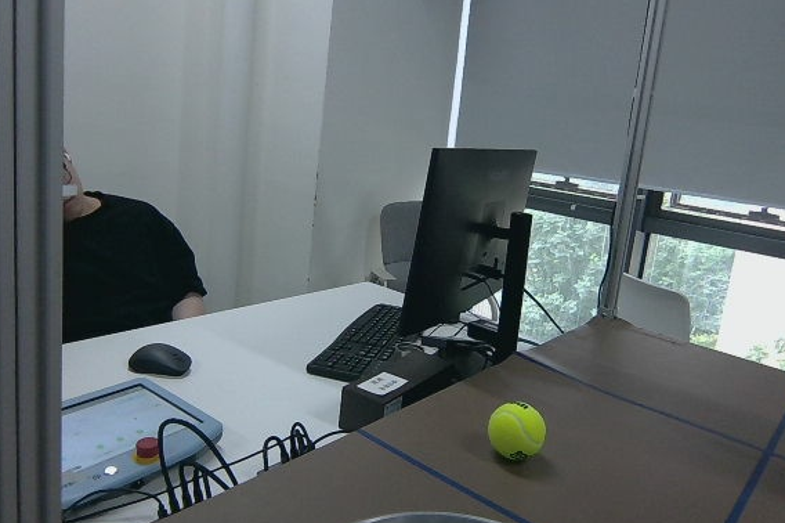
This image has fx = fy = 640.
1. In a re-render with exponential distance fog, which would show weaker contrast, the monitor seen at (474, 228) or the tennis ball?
the monitor
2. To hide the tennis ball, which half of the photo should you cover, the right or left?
right
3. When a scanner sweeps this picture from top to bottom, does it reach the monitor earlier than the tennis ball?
yes
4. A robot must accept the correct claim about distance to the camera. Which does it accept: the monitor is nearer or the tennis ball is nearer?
the tennis ball is nearer
